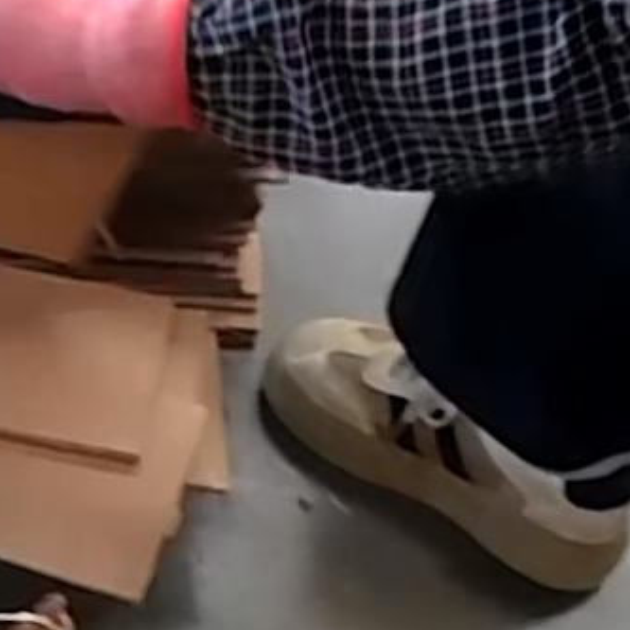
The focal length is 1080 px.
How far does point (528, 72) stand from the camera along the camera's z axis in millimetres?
414

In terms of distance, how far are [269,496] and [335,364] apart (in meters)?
0.10

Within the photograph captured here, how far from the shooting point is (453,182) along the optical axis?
45.7 cm

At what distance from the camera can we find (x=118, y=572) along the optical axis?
0.50 meters

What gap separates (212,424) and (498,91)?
9.74 inches

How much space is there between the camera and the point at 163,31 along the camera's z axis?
427mm

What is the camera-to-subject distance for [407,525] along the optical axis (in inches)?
27.32

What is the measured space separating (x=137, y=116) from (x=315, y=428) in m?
0.32

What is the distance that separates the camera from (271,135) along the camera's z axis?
444 millimetres

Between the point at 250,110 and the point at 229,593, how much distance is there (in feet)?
1.05

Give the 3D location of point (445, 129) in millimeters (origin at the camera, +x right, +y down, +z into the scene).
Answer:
(47, -68, 435)

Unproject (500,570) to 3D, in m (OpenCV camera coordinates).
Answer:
(0.113, 0.158, 0.682)

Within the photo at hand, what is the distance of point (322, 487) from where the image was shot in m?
0.70

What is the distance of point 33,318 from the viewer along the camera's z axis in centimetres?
58.3

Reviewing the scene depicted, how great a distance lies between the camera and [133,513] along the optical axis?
1.721ft

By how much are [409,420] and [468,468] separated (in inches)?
1.75

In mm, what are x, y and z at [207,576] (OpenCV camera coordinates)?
(-64, 158, 643)
